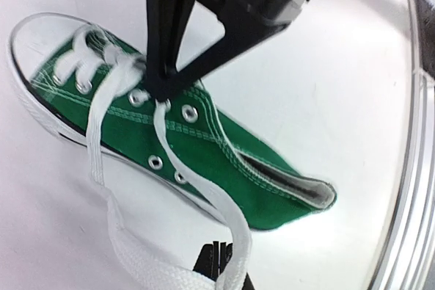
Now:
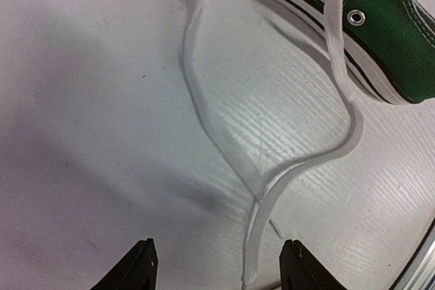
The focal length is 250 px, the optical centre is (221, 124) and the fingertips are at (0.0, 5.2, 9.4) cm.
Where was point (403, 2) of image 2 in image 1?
[226, 154]
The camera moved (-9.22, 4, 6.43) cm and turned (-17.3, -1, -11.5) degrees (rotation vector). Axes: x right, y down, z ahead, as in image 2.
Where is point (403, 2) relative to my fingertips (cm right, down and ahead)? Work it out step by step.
In image 1: (226, 154)
Lens distortion: too large to triangulate
Depth by eye ≈ 8.6 cm
Right of the camera ≈ 8.6 cm
Down from the camera ≈ -5.7 cm
Offset = (right, down, depth) − fingertips = (8.6, -5.7, 8.6) − (0.0, 5.2, 9.4) = (8.6, -10.9, -0.8) cm
Between the fingers? no
